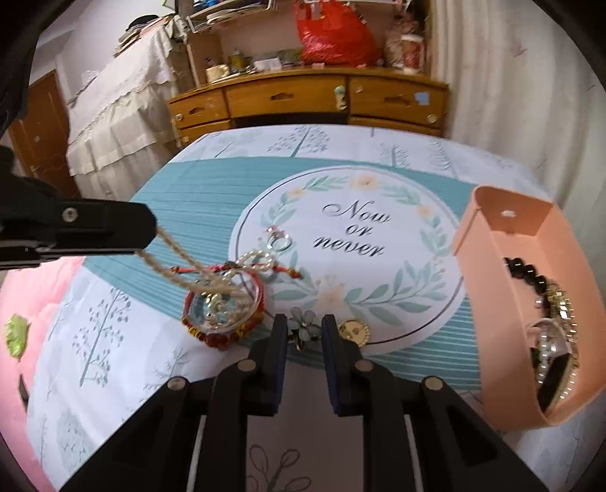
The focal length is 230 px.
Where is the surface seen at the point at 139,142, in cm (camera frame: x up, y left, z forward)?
(61.2, 85.7, 86.3)

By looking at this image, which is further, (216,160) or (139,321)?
(216,160)

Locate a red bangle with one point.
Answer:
[224,307]

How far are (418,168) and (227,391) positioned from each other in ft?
0.923

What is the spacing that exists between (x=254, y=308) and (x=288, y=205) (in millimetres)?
109

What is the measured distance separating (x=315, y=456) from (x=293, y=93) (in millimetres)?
917

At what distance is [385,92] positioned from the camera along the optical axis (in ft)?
1.923

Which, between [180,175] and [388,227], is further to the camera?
[180,175]

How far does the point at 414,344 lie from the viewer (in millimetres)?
121

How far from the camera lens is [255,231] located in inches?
7.61

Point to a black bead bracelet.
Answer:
(525,271)

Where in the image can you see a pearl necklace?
(201, 270)

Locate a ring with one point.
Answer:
(280, 240)

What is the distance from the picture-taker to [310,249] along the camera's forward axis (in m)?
0.175

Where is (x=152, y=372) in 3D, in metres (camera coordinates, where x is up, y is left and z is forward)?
(-0.078, 0.105, 0.121)

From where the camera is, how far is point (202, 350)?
0.132 metres

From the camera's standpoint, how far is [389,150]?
0.270 m

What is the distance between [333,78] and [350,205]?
2.259 ft

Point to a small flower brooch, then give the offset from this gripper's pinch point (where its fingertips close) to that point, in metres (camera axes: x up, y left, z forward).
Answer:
(303,327), offset (-0.001, 0.001, -0.003)

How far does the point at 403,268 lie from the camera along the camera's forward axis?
0.155m

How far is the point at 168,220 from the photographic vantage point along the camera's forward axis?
0.731 feet

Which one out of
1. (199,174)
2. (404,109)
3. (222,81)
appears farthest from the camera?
(222,81)

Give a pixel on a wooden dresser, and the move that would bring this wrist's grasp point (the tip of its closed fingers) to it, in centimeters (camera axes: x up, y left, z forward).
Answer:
(303, 98), offset (61.4, 0.3, 55.5)
